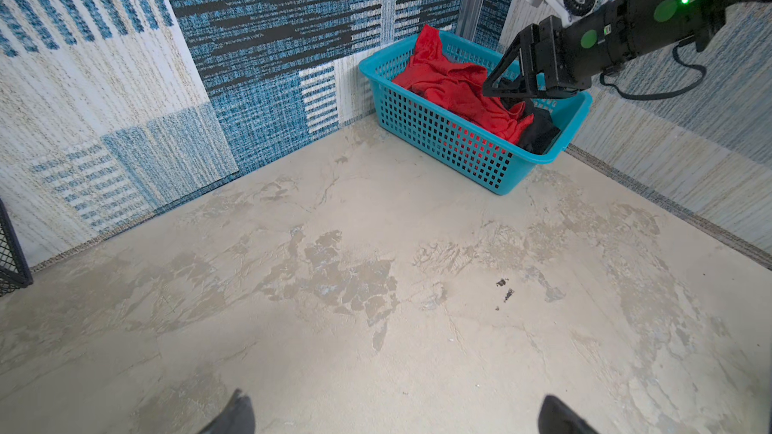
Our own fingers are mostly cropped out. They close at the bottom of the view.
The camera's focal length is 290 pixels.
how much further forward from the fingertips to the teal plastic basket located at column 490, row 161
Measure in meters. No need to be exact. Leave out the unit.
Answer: 0.39
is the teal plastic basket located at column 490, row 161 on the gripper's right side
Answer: Yep.
